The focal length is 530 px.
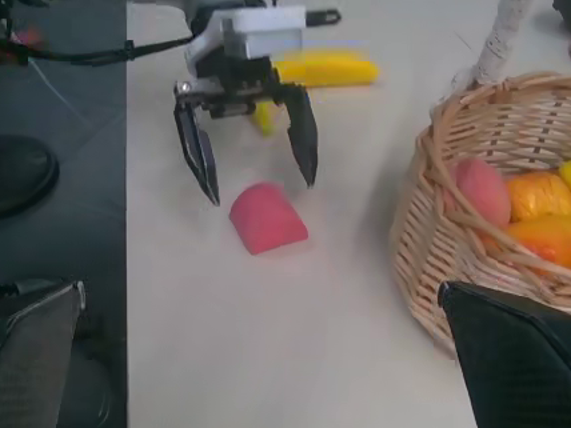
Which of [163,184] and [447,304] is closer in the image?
[447,304]

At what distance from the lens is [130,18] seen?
2.017 feet

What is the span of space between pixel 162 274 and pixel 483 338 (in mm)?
293

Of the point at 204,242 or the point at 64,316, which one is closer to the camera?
the point at 64,316

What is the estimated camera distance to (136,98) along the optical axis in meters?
0.502

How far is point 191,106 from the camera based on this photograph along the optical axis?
1.171 feet

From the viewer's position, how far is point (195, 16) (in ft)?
1.224

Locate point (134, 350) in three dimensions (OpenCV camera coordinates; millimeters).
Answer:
(-94, 84, 312)

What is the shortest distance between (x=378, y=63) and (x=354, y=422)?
40.7 centimetres

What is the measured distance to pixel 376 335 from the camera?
1.077 feet

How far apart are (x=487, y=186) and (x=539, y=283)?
4.33 inches

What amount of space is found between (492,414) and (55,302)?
0.247 ft

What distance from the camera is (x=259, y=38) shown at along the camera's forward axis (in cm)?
31.8

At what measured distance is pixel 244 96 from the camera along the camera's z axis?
0.377m

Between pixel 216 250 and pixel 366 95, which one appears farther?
pixel 366 95

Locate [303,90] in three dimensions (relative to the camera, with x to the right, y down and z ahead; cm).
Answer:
(1.2, -8.9, 38.9)

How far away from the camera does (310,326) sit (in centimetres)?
33.1

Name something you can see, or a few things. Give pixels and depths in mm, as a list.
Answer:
- banana (320, 67): 521 mm
